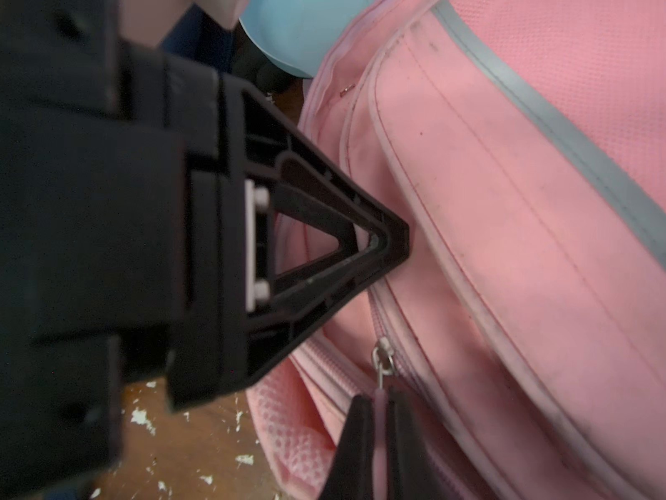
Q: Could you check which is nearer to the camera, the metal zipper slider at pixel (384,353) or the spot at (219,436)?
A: metal zipper slider at pixel (384,353)
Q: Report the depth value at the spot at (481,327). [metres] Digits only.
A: 0.100
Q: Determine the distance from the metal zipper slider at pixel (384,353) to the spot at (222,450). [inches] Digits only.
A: 5.3
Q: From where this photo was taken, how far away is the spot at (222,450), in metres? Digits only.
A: 0.182
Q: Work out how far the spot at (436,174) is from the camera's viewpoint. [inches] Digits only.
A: 4.4
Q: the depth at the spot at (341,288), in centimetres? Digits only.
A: 10.0
